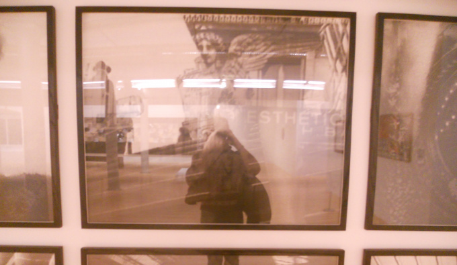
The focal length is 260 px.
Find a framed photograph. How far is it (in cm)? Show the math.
Position in the image: (213, 117)
Opposite edges: (78, 113), (350, 121)
Size in pixels = sqrt((350 - 78)^2 + (121 - 113)^2) = 272 px
True size: about 61.0 cm
Depth = focal length * true size / size in pixels = 260 * 61.0 / 272 = 58.3 cm
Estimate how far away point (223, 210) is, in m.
0.592
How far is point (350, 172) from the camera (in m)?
0.607
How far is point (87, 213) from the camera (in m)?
0.592
